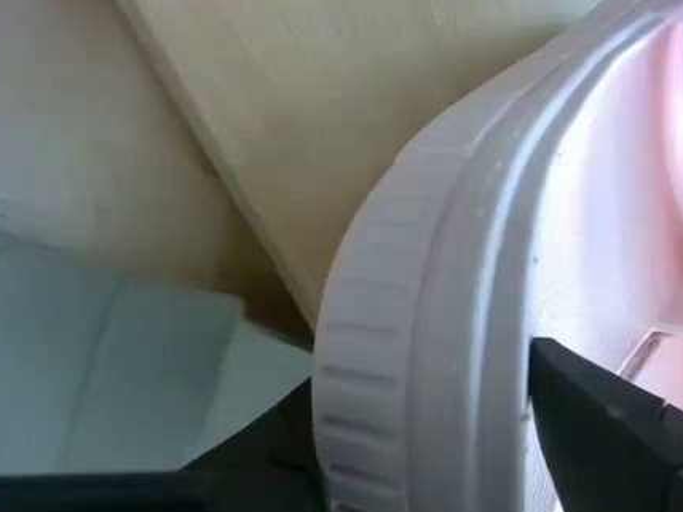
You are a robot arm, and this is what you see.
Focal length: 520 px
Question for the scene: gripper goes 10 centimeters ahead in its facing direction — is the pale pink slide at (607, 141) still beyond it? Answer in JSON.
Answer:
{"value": false}
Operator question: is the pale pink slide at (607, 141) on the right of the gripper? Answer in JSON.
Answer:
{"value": true}
